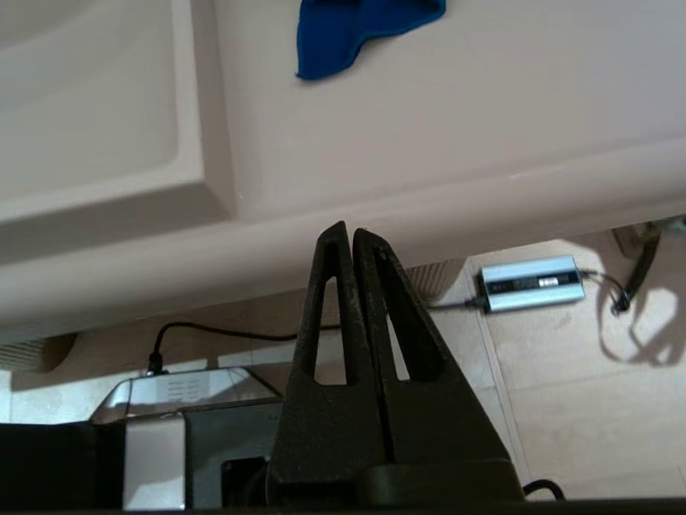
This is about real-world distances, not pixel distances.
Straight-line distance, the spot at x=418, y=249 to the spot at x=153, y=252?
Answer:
approximately 194mm
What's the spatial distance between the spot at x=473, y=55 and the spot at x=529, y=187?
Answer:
approximately 119mm
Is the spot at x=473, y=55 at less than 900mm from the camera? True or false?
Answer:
true
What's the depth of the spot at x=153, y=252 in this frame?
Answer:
approximately 336mm
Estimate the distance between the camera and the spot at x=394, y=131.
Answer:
approximately 348mm
